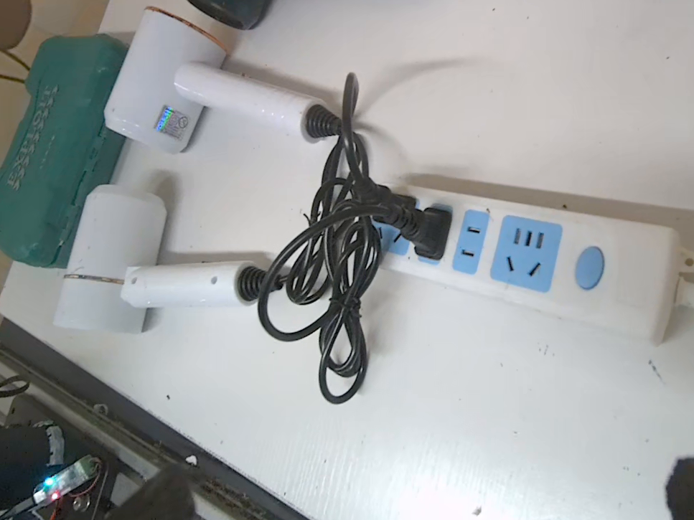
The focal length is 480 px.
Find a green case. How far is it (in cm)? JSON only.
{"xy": [64, 148], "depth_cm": 50.1}
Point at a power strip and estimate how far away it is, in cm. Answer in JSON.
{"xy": [596, 271], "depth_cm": 22.9}
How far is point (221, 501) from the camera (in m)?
0.35
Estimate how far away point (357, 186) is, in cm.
28.4
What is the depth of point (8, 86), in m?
0.62
